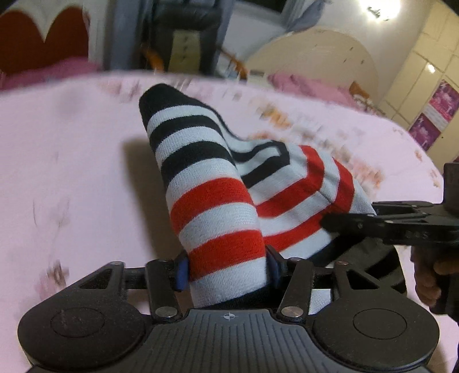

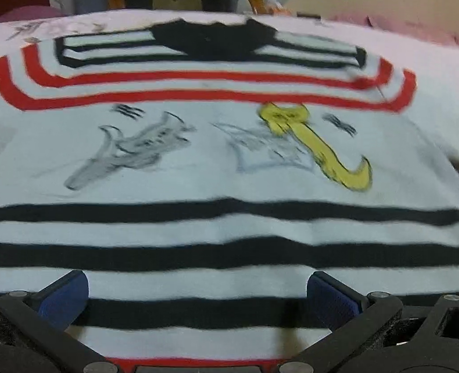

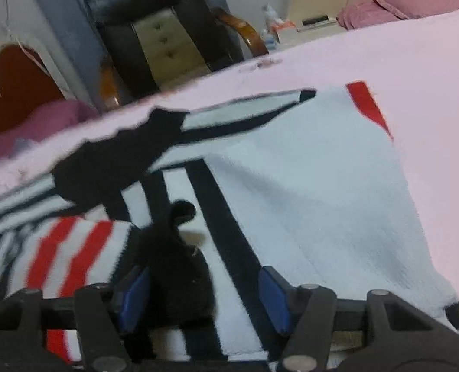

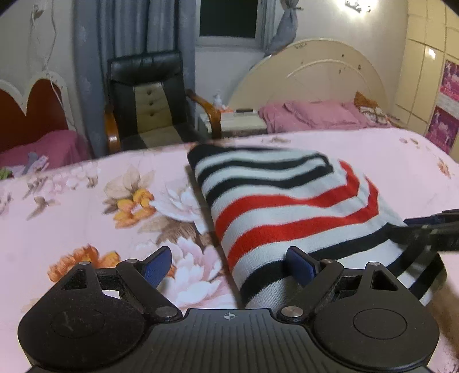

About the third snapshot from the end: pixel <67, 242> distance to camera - 7 inches
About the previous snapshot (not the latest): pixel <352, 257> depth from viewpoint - 6 inches
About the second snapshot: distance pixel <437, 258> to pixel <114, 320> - 8 inches
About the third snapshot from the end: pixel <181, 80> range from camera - 12 inches
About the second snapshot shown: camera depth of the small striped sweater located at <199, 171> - 9 inches
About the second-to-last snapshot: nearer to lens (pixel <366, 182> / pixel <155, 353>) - pixel <155, 353>
